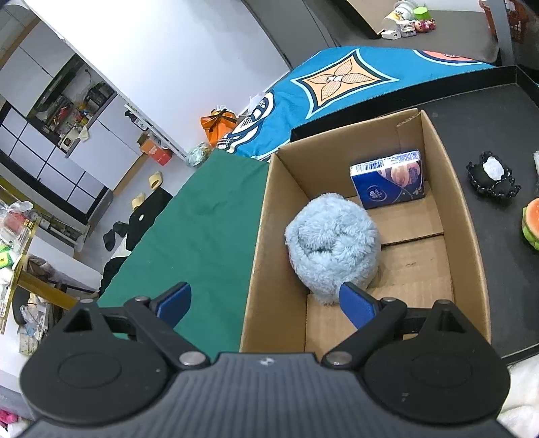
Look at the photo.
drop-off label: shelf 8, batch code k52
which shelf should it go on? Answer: it should go on shelf 8.
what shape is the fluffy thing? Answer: roughly round, like a ball
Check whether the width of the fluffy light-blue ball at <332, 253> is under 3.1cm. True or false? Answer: false
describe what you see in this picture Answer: a black gripper is over an open cardboard box holding a fluffy pale blue-grey ball and a small blue pack, with green and blue coverings and a cluttered room around it.
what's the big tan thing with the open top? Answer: it's an open cardboard box.
